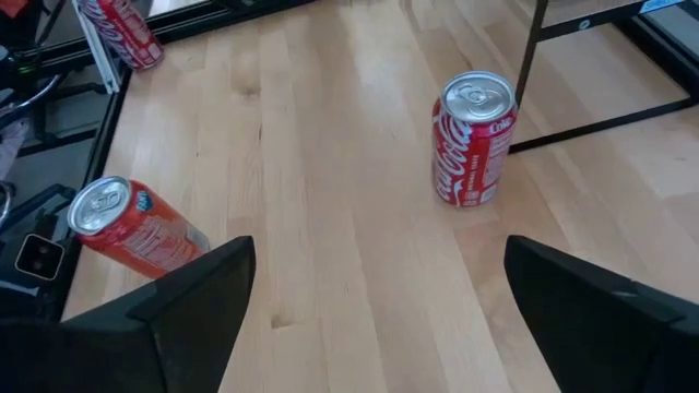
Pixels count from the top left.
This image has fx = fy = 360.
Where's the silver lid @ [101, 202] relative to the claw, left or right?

left

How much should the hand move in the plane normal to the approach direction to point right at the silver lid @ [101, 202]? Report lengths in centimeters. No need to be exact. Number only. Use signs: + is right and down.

[-21, 5]

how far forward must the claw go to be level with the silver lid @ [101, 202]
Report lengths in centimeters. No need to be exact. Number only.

17

